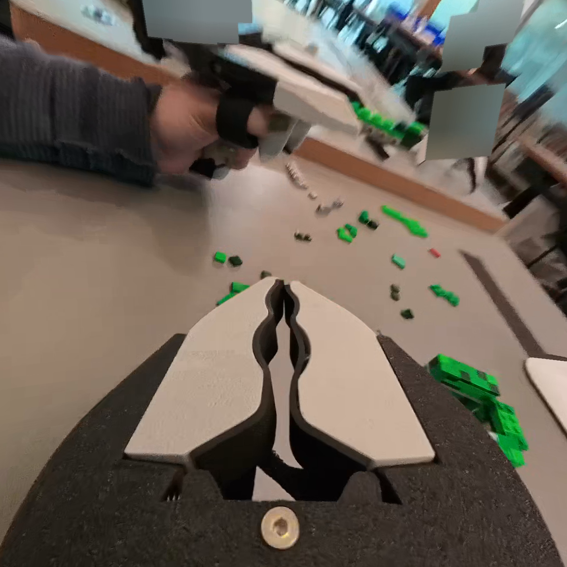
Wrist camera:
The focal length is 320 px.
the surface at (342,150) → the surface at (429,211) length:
8 inches.
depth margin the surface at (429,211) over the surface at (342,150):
3 inches.
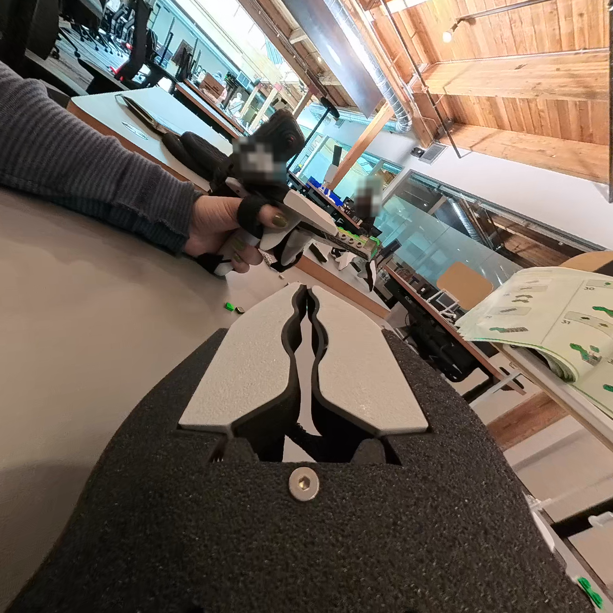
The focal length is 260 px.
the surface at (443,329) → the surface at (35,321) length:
79 inches.
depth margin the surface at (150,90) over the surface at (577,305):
20 inches.
